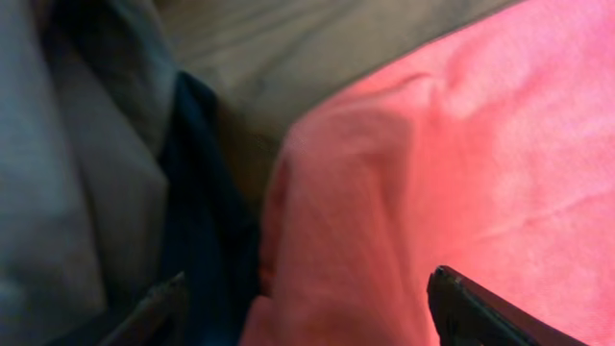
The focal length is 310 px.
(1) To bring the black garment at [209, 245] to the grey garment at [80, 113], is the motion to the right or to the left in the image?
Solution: Left
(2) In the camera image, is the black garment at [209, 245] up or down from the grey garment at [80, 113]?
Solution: Down
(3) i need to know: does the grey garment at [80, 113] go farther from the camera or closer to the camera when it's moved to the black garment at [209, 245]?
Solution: Farther
